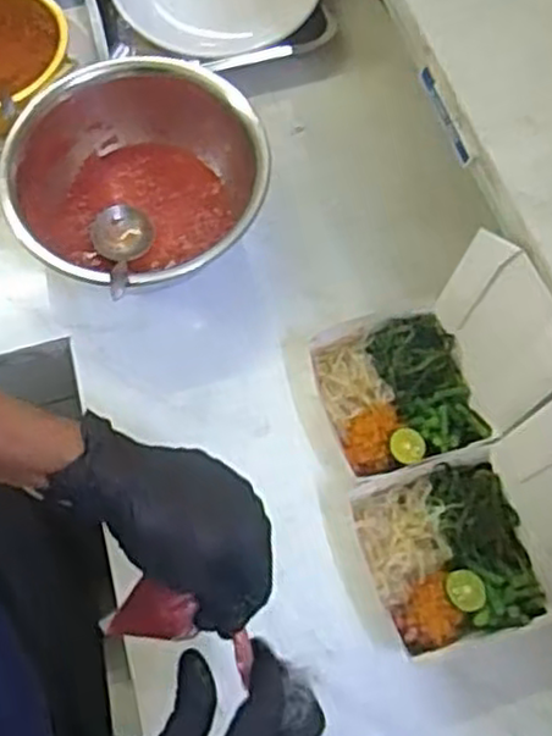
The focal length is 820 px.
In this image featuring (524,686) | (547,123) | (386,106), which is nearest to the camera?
(547,123)

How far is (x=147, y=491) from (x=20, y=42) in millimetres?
593

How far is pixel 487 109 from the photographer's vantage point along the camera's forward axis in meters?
0.587

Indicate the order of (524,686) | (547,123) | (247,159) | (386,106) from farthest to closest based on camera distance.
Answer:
(386,106), (247,159), (524,686), (547,123)

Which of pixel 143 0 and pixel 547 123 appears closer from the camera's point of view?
pixel 547 123

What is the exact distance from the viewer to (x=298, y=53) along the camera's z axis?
817 millimetres

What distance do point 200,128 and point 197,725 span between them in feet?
1.676

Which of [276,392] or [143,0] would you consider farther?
[143,0]

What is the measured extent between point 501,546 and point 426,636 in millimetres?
87

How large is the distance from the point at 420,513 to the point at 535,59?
35.6 cm

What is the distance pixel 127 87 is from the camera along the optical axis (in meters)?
0.751

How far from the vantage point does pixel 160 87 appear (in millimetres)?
751

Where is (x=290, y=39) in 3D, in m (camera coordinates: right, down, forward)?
(0.016, -0.340, 0.809)

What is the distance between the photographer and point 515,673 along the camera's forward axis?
2.198ft

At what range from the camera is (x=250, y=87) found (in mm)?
829

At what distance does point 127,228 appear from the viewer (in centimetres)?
75.6

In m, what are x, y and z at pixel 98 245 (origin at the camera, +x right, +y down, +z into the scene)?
(-0.168, -0.116, 0.757)

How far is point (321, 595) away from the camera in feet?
2.254

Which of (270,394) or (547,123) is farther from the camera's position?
(270,394)

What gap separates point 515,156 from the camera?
57.6 centimetres

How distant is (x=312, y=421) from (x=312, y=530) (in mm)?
85

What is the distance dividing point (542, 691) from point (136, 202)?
52.1 cm

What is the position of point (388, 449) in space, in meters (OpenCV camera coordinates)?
(0.088, 0.060, 0.696)
